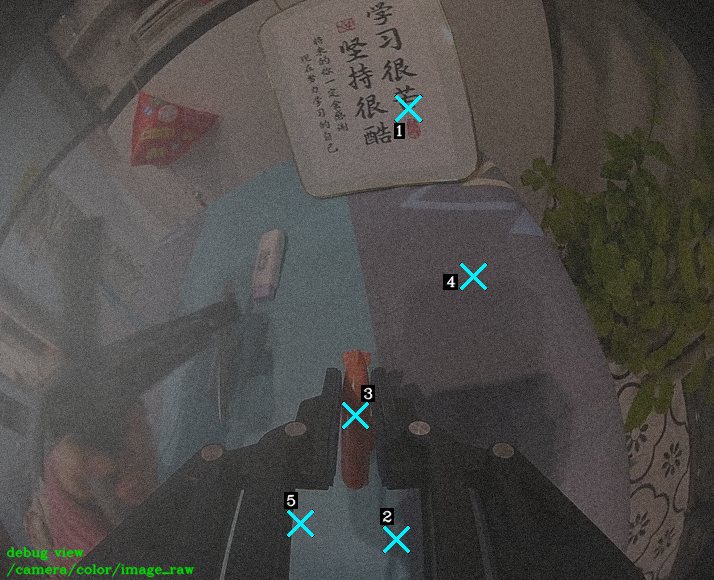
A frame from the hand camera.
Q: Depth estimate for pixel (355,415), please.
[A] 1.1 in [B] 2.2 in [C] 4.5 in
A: C
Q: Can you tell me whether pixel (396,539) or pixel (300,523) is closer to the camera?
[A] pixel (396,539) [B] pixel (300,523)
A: A
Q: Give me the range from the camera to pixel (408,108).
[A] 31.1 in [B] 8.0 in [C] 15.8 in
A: B
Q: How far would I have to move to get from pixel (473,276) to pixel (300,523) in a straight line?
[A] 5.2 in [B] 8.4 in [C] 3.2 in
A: B
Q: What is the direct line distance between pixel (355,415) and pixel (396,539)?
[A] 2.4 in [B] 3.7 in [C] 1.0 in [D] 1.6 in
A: B
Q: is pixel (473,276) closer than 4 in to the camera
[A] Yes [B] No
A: B
